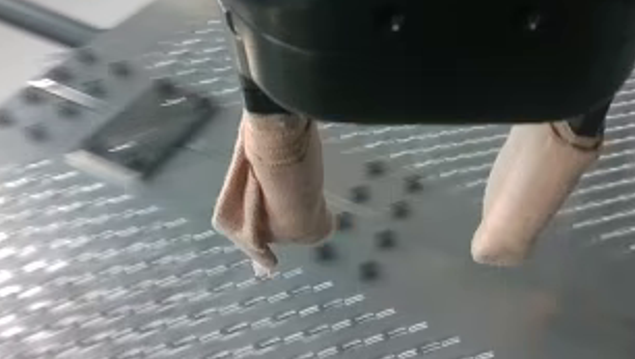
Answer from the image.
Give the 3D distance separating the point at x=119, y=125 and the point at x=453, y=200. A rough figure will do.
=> 25 centimetres
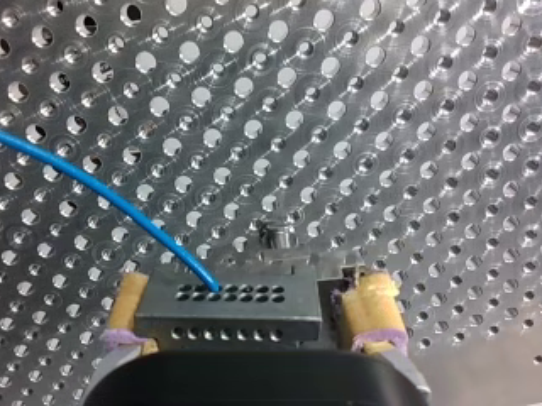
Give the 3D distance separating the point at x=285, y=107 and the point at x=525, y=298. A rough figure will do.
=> 18 centimetres
